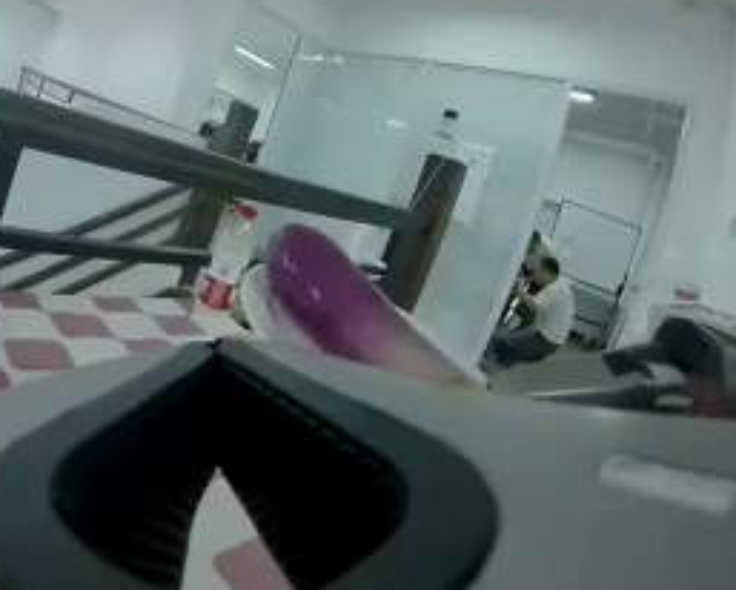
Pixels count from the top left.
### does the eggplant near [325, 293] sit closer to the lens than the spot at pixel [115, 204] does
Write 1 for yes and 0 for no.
1

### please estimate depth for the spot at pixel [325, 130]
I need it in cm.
Around 458.1 cm.

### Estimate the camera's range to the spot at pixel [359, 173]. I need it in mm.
Around 4444 mm.

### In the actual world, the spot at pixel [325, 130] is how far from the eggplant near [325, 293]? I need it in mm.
Around 4721 mm.

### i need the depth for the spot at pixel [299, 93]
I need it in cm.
Around 449.1 cm.

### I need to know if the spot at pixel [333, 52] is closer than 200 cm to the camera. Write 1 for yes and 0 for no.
0

